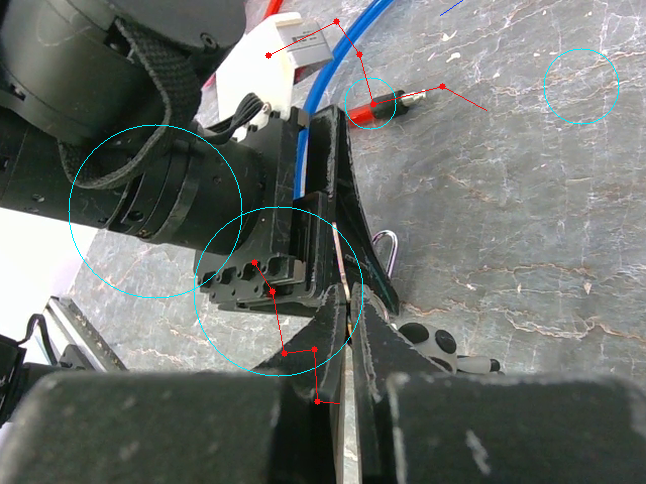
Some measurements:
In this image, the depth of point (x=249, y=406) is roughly 3 cm.
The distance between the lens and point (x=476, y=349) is 22 cm.
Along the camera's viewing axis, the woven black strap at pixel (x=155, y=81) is 12 cm out.
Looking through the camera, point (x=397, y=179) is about 31 cm away.
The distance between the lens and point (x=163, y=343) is 45 cm.
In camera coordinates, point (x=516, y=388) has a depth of 3 cm.
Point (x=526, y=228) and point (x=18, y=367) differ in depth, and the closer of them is point (x=526, y=228).
